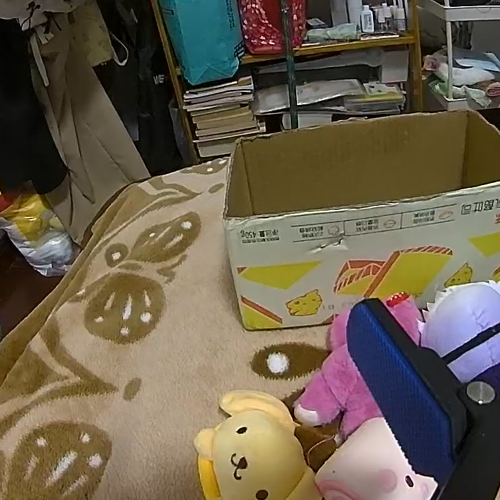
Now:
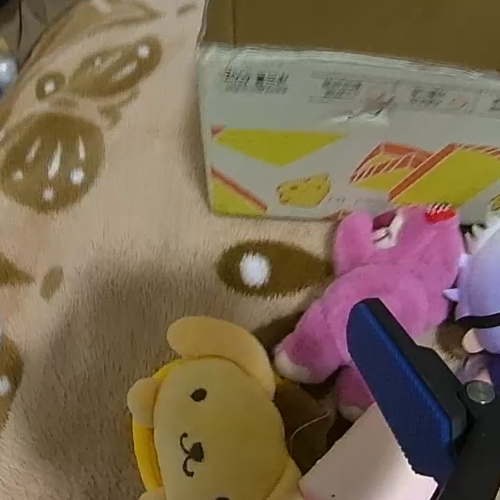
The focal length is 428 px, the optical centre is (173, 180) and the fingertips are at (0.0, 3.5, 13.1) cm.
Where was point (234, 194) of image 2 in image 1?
[258, 314]
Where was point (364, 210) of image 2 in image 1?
[346, 310]
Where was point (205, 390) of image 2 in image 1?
[246, 427]
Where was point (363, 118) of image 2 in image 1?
[330, 247]
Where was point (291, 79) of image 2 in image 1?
[280, 230]
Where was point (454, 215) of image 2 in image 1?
[407, 297]
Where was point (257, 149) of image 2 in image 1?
[269, 279]
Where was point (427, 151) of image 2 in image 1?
[380, 260]
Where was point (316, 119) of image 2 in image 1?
[301, 253]
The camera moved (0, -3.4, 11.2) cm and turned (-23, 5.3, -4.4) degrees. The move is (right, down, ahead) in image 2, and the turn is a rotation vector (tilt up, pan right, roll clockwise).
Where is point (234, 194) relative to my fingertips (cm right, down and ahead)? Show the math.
In image 1: (258, 314)
Lens distortion: too large to triangulate
Depth ≈ 23.0 cm
Right of the camera = (x - centre x) × depth / focal length = (234 - 173) × 23.0 / 428 = 3.3 cm
Down from the camera = (y - centre y) × depth / focal length = (194 - 180) × 23.0 / 428 = 0.8 cm
From the fingertips = (right, down, depth) - fingertips = (3.3, 0.8, 23.0) - (0.0, 3.5, 13.1) = (3.3, -2.7, 9.9) cm
Between the fingers? no
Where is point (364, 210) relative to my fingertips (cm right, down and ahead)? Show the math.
In image 1: (346, 310)
Lens distortion: too large to triangulate
Depth ≈ 22.1 cm
Right of the camera ≈ 10.6 cm
Down from the camera ≈ 1.6 cm
From the fingertips = (right, down, depth) - fingertips = (10.6, 1.6, 22.1) - (0.0, 3.5, 13.1) = (10.6, -1.9, 9.0) cm
Between the fingers? no
